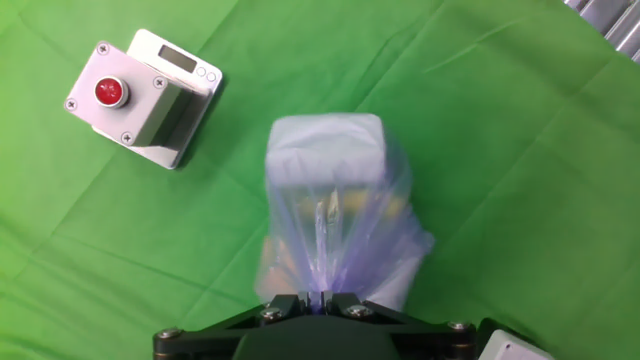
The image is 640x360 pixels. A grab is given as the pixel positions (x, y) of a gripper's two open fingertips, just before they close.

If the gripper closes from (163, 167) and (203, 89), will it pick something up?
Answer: No

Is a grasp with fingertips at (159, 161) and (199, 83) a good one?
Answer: No

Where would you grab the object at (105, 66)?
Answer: [[108, 138], [152, 60]]

